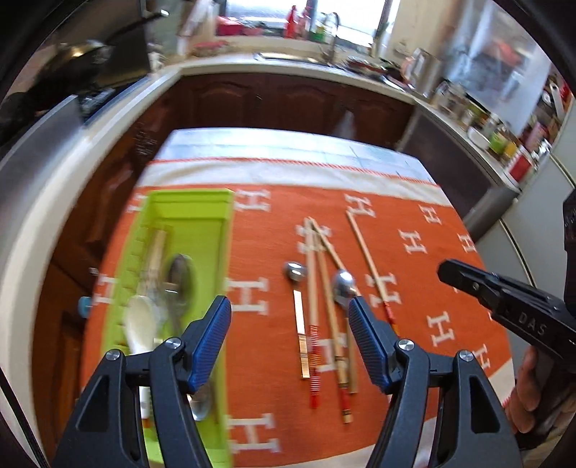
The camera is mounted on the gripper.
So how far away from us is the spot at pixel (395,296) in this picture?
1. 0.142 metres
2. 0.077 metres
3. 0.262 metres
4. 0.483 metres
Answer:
3
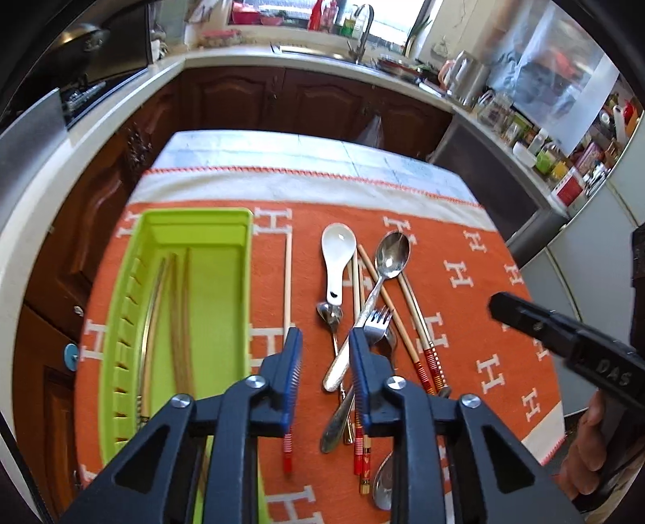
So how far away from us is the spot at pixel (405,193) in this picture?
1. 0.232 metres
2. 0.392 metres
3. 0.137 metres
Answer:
2
